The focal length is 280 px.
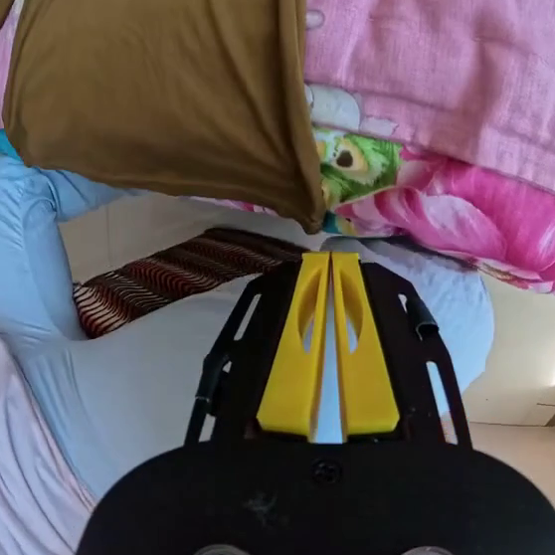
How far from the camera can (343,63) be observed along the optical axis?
0.116 metres

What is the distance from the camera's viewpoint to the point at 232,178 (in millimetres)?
212

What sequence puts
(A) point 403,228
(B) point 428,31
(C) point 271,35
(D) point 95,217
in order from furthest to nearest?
1. (D) point 95,217
2. (A) point 403,228
3. (C) point 271,35
4. (B) point 428,31

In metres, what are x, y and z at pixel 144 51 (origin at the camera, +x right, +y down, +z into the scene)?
(-0.099, -0.150, 0.143)

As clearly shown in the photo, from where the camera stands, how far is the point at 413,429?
55mm

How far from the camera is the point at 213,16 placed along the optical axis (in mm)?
118

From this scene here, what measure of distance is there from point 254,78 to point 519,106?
0.145m

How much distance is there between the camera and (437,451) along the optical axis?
45 millimetres

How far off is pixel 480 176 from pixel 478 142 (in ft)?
0.065

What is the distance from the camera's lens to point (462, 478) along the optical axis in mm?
39

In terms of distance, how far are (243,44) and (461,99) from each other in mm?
123

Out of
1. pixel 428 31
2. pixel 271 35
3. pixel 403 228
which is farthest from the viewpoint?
pixel 403 228

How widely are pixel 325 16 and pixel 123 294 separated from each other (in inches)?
17.61

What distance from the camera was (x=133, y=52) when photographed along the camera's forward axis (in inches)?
5.72

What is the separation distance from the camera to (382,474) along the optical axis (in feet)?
0.144

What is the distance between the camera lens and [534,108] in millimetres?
81

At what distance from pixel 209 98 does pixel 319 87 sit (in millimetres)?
72

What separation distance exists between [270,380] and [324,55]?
0.152 m

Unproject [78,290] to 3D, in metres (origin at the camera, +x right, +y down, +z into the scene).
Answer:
(-0.326, 0.027, 0.399)

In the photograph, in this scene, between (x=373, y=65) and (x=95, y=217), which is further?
(x=95, y=217)

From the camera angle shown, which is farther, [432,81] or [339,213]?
[339,213]

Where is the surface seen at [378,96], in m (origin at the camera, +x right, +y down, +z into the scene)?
(0.051, -0.096, 0.122)

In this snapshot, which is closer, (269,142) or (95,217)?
(269,142)
